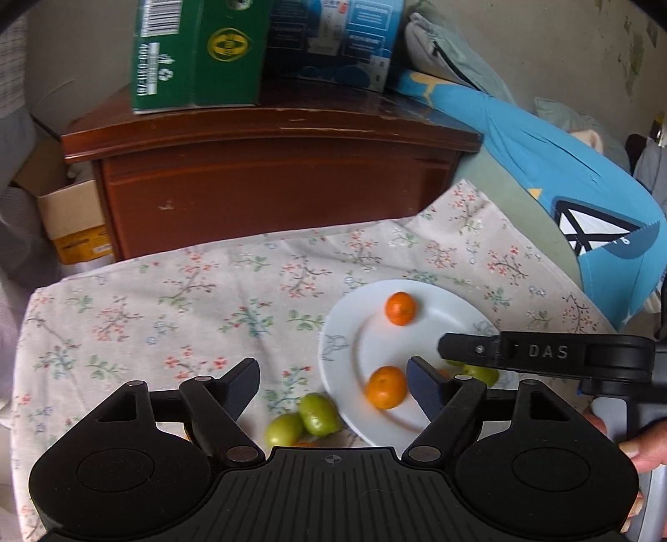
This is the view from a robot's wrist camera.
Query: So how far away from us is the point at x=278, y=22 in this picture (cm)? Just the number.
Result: 36.8
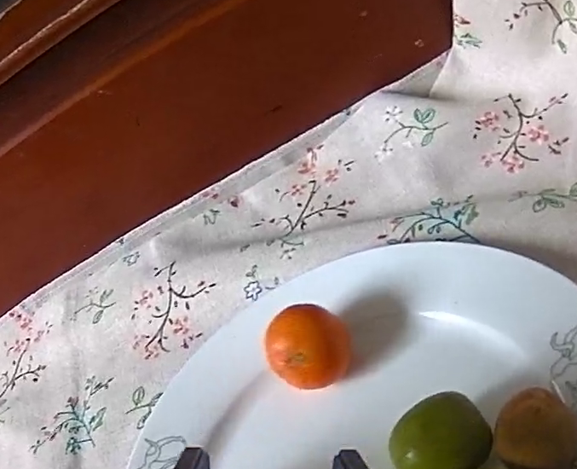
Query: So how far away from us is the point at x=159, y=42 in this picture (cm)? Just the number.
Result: 30.9
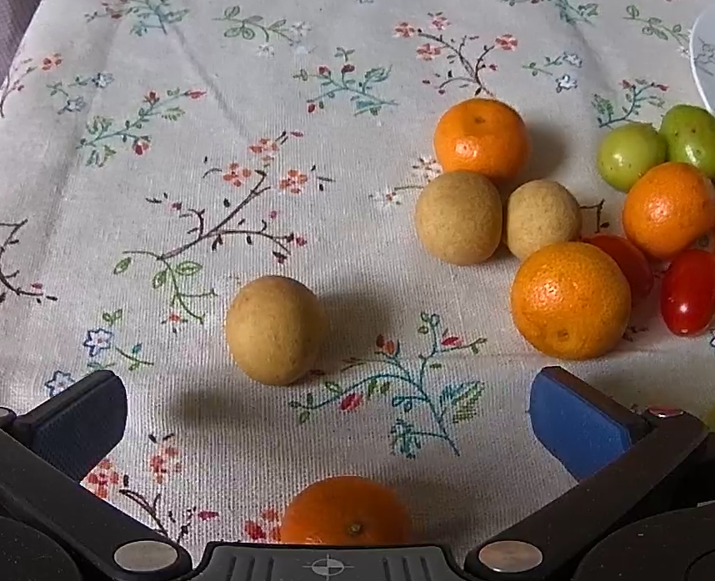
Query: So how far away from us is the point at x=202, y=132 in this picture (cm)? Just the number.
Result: 22.2
